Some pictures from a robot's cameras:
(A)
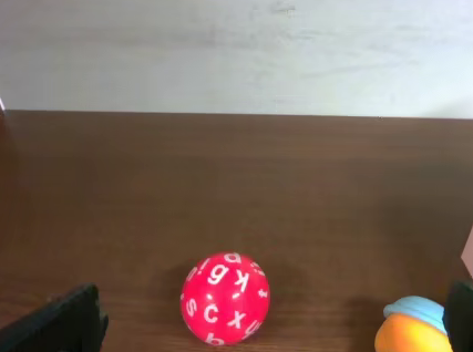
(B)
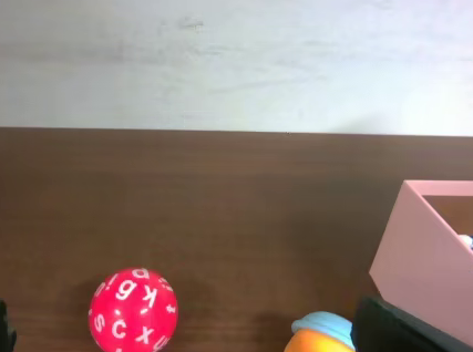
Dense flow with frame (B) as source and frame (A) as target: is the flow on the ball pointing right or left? Right
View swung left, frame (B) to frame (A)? Yes
